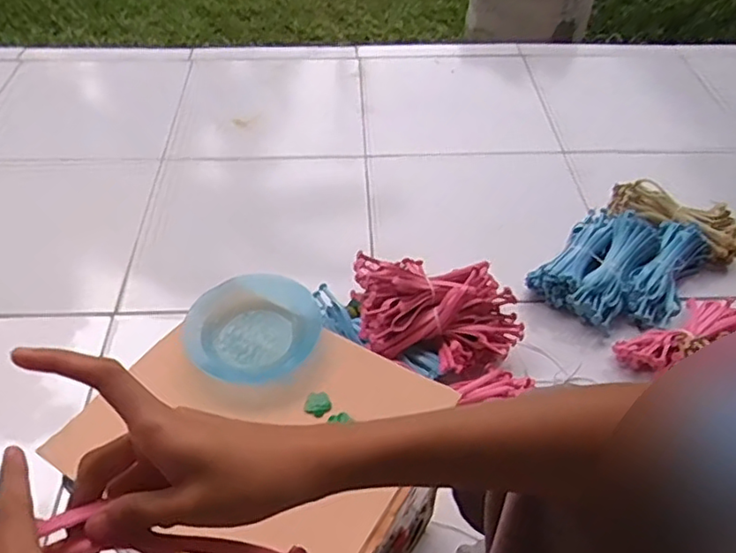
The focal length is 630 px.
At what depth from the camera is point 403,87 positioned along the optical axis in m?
1.444

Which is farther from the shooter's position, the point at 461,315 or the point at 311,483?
the point at 461,315

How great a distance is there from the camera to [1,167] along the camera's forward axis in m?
1.180

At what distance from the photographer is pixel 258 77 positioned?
160.4cm

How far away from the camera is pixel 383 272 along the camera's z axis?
0.849 metres

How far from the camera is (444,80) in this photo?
1439 millimetres

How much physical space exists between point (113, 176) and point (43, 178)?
126 millimetres

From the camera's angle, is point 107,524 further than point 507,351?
No

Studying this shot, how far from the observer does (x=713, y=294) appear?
3.209 ft

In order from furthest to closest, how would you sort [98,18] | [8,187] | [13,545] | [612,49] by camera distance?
[98,18]
[612,49]
[8,187]
[13,545]

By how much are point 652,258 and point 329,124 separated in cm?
102.9

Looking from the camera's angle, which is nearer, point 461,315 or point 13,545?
point 13,545

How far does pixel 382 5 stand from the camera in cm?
212.9

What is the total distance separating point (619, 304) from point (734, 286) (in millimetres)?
233

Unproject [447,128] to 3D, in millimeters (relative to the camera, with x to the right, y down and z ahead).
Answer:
(185, -341, 1462)

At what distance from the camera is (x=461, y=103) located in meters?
1.453

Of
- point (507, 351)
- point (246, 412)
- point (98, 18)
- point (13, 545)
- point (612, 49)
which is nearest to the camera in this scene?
point (13, 545)

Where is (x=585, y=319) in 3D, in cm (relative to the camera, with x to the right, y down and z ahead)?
(31.6, 6.2, 90.5)

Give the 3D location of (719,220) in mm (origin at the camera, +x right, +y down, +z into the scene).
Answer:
(556, -88, 989)

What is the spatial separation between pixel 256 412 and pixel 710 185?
109.6cm

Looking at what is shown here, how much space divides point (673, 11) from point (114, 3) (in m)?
1.854

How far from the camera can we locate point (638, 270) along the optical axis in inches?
36.40

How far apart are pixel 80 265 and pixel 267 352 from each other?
93.7 cm
